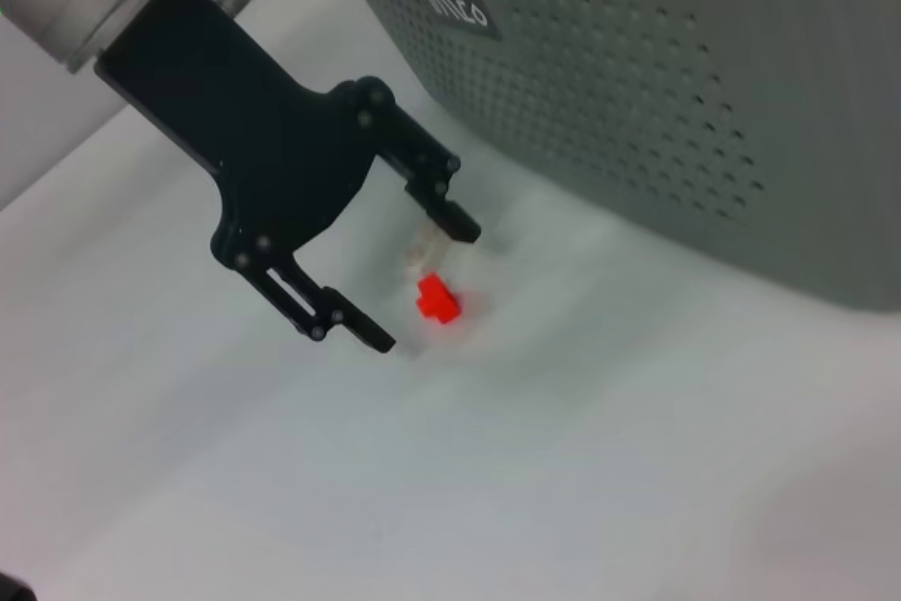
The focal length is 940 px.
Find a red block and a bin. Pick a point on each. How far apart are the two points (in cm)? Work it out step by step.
Red block: at (439, 296), depth ≈ 39.7 cm
Bin: at (652, 59), depth ≈ 26.7 cm
Offset across the image ≈ 8.7 cm
Depth offset = 39.7 - 26.7 = 13.0 cm
Distance = sqrt(offset across the image^2 + depth offset^2) = sqrt(8.7^2 + 13.0^2) = 15.6 cm
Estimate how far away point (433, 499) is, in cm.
34.7
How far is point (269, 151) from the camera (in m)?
0.328
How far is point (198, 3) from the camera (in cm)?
30.7
